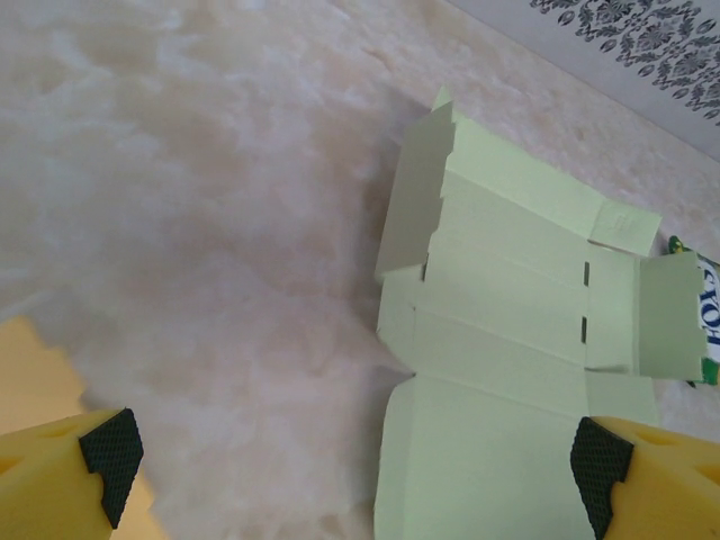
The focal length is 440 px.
[request] Along the optical axis, what's the offset from point (213,79) to point (583,366)? [metres]
[reply] 0.060 m
[request] which is nearer, point (387,441) or point (98,507)
[reply] point (98,507)
[request] Please report the distance between the lens and point (73,407). [metres]
[reply] 0.150 m
[request] which is deeper point (556,299) or point (696,53)
[reply] point (696,53)
[request] Measure how far point (556,299) and point (387,441) are from each other. [metres]
[reply] 0.179 m
[request] What is the Euclidean distance between point (583,366) and point (73,407)? [metres]
[reply] 0.312 m
